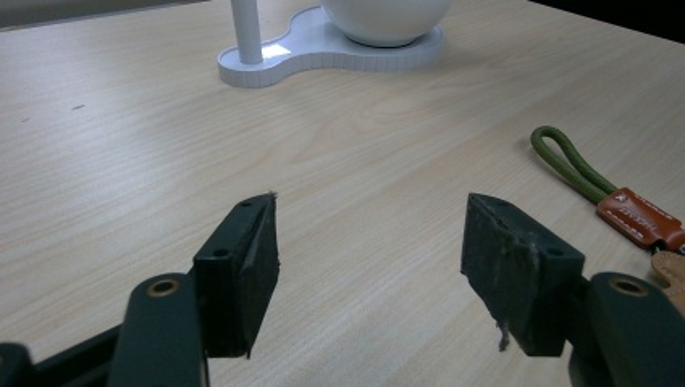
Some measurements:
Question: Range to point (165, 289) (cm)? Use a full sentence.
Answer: From where the picture was taken, point (165, 289) is about 6.8 cm away.

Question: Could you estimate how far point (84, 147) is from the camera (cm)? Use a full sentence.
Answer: Seen from the camera, point (84, 147) lies at a depth of 22.7 cm.

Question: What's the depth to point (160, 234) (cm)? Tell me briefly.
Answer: The photo places point (160, 234) at a depth of 17.9 cm.

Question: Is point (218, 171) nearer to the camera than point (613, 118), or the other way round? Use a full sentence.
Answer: Between point (613, 118) and point (218, 171), the one that comes first in depth is point (218, 171).

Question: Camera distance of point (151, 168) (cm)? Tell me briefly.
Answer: From the lens, point (151, 168) is about 21.5 cm away.

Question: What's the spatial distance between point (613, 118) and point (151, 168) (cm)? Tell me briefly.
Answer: Going straight from point (613, 118) to point (151, 168) covers 35.7 cm.

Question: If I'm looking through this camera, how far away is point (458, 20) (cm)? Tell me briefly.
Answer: In camera coordinates, point (458, 20) has a depth of 45.6 cm.

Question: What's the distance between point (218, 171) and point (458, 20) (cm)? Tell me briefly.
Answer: distance from point (218, 171) to point (458, 20) is roughly 39.3 cm

